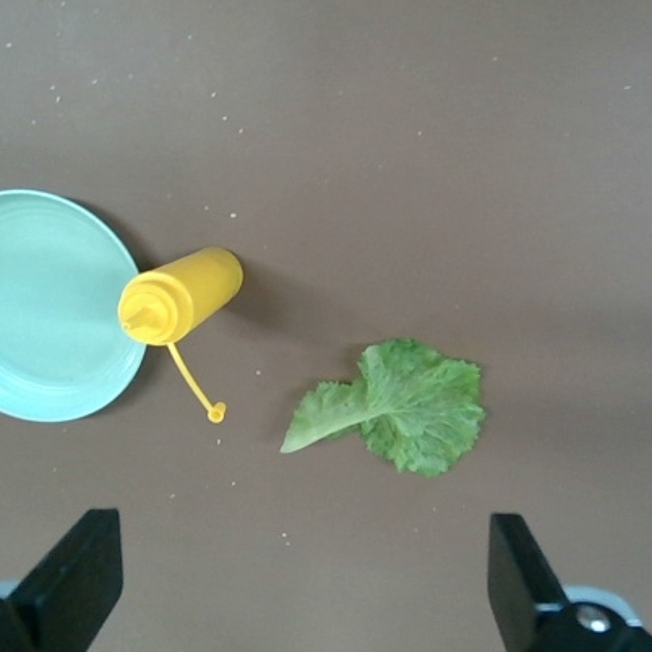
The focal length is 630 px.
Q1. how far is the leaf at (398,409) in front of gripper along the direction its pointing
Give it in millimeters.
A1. 349

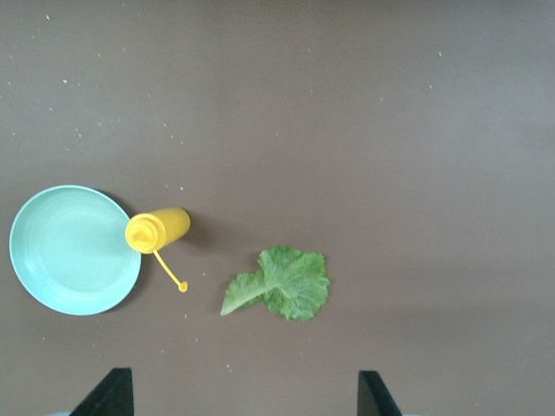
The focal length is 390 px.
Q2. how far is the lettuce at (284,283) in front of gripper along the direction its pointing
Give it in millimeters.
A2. 414

